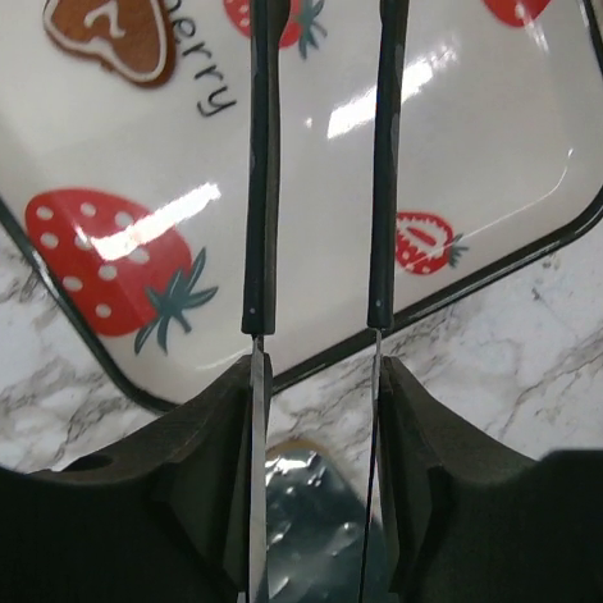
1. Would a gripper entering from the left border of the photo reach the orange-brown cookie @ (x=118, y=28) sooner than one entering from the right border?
yes
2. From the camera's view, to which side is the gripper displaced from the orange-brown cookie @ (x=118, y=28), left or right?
right
